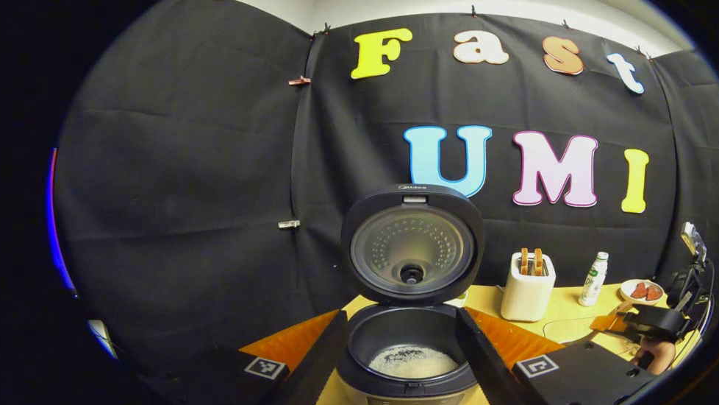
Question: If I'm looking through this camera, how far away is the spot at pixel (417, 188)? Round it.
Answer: 0.32 m.

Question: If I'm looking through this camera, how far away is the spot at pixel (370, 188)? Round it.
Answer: 0.95 m.

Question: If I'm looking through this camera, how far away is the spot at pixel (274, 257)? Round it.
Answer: 0.94 m.

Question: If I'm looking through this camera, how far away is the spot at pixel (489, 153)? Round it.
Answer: 0.75 m.

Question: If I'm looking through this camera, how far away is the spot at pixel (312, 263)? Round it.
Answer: 1.08 m.

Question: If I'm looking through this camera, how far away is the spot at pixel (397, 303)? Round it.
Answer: 0.40 m.

